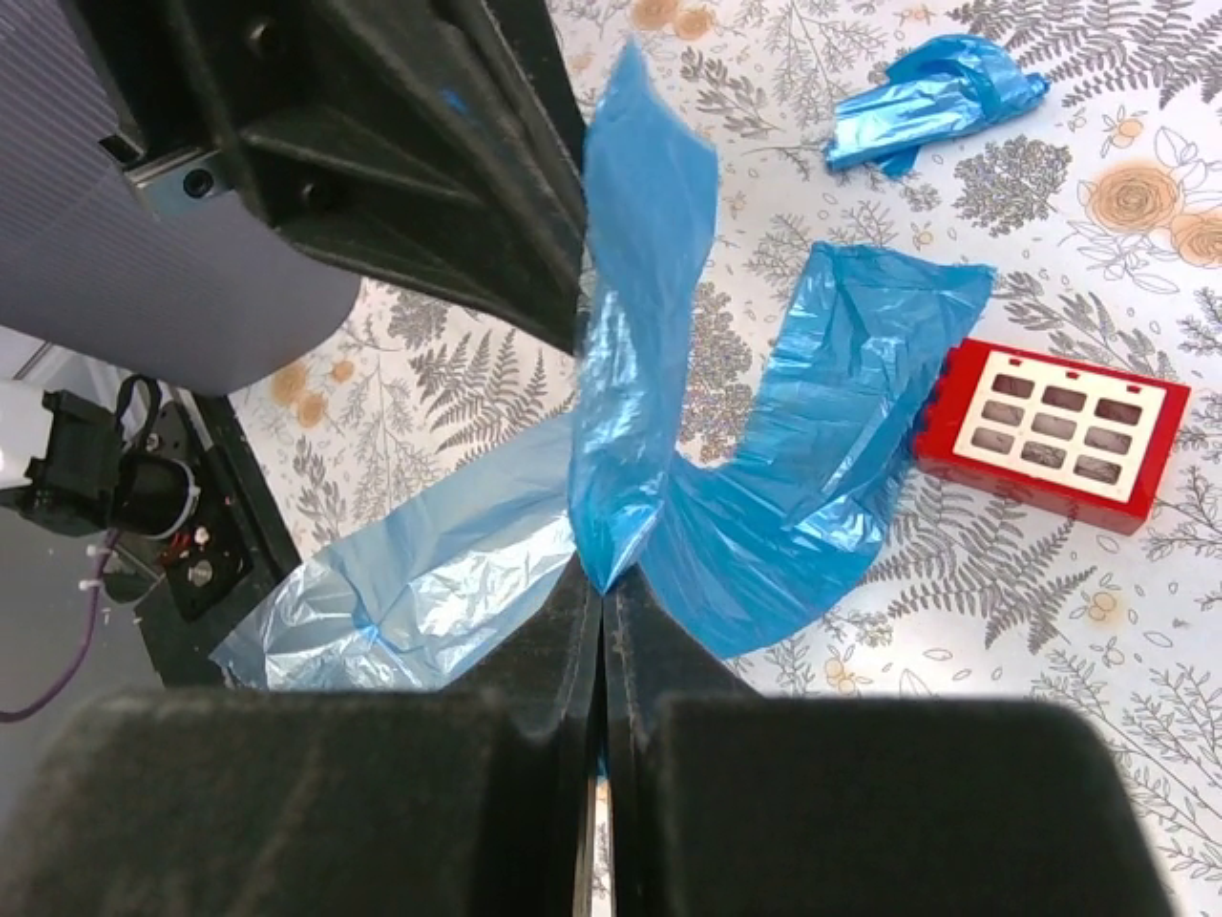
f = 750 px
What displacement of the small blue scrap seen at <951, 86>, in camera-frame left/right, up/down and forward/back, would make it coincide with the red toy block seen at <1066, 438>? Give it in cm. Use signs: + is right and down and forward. [+1.4, +20.0, -8.1]
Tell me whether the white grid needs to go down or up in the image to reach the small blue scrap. up
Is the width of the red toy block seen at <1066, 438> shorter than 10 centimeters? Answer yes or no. yes
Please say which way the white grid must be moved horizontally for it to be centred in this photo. left
